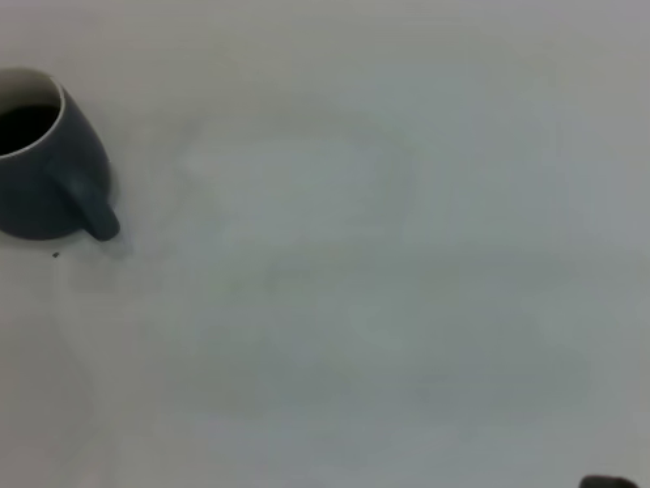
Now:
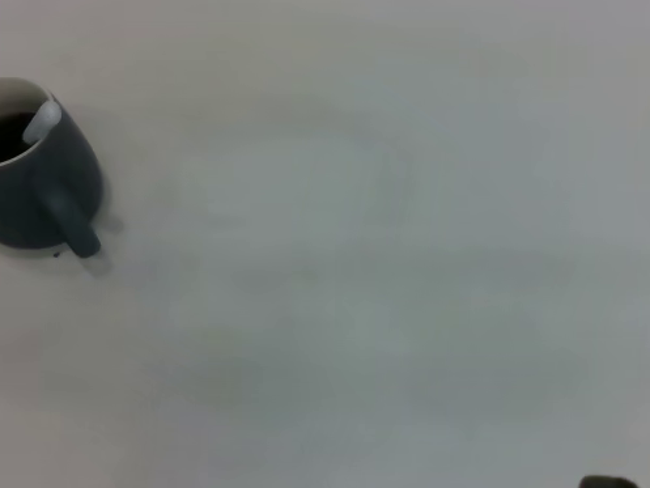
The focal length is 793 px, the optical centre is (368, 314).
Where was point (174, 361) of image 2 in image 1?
[179, 354]
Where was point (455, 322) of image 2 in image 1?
[459, 320]
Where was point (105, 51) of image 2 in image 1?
[115, 45]
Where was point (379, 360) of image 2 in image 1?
[383, 356]
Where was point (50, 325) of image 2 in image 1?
[56, 316]
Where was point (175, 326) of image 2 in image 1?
[181, 319]
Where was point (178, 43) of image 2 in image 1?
[188, 39]
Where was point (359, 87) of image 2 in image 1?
[367, 84]
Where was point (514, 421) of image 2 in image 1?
[517, 419]
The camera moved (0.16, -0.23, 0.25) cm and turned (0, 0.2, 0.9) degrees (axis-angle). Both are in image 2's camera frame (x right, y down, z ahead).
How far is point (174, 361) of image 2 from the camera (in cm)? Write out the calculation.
In image 1: (179, 354)
Lens distortion: small
Without the rotation = (179, 354) rotated by (0, -0.2, -0.9) degrees = (177, 357)
Shift in y = 357 - 361 = -4 px, too small to triangulate
Estimated depth ≈ 51.6 cm
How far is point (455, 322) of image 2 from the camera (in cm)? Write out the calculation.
In image 1: (459, 320)
Lens distortion: small
Without the rotation = (459, 320) rotated by (0, -0.2, -0.9) degrees = (456, 319)
Shift in y = 319 - 322 = -3 px, too small to triangulate
Estimated depth ≈ 53.3 cm
